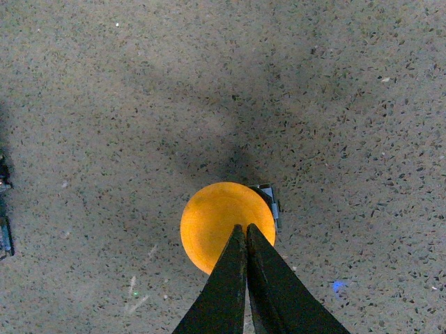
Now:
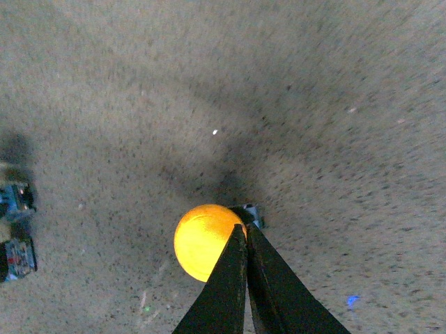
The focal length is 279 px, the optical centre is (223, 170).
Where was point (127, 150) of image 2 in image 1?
[120, 120]
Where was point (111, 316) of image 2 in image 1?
[100, 306]
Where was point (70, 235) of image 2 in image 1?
[52, 215]
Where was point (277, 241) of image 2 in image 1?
[293, 227]
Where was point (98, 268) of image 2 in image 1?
[85, 253]
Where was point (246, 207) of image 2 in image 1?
[260, 188]
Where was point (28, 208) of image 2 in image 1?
[4, 184]
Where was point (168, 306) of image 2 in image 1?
[166, 296]
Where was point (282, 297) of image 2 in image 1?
on the gripper
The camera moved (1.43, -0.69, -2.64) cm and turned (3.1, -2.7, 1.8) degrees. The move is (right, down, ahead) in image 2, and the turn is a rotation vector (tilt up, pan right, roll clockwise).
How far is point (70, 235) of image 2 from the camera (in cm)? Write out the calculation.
Same point in image 1: (52, 215)
Lens distortion: small
Corrected for the turn = (52, 215) rotated by (-3.1, 2.7, -1.8) degrees = (70, 234)
Shift in y = 234 - 235 = -1 px, too small to triangulate
Depth: about 24.7 cm
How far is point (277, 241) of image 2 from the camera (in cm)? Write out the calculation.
Same point in image 1: (293, 227)
Lens distortion: small
Corrected for the turn = (293, 227) rotated by (-3.1, 2.7, -1.8) degrees = (310, 241)
Shift in x = 310 - 277 = 33 px
Pixels from centre = 310 - 223 = 87 px
Depth = (focal length * move right - pixels from centre * move ahead) / shift = (279 * 1.43 - 87 * (-2.64)) / 33 = (398.97 - (-229.68)) / 33 = 628.65 / 33 = 19.1 cm
